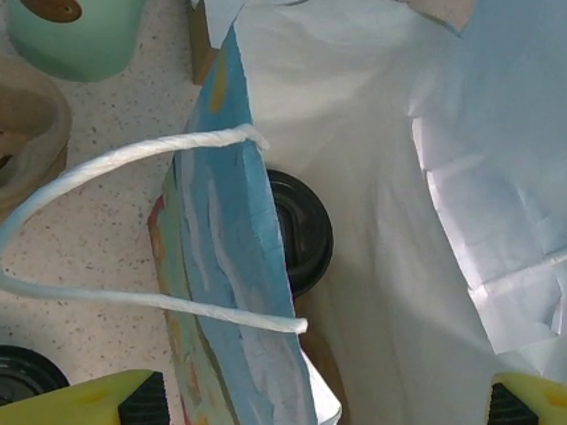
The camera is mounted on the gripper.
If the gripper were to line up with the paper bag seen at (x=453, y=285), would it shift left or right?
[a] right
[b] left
[a]
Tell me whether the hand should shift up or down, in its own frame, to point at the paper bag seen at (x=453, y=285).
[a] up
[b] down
[b]
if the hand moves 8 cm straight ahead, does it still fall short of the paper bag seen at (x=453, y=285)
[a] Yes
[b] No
[a]
